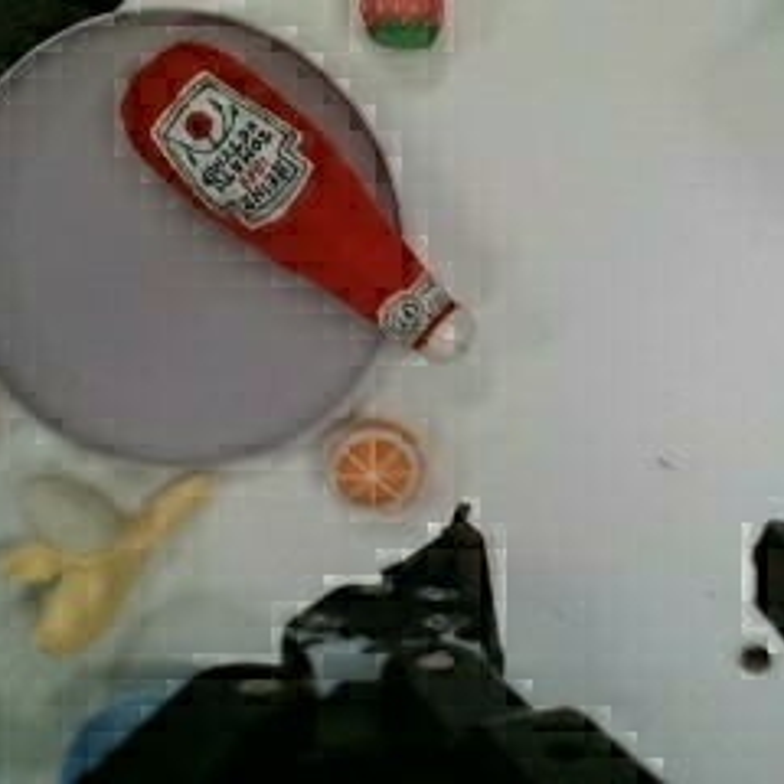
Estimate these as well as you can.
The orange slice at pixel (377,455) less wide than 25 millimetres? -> no
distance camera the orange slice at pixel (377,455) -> approximately 546 millimetres
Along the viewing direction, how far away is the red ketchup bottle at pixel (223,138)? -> approximately 486 millimetres
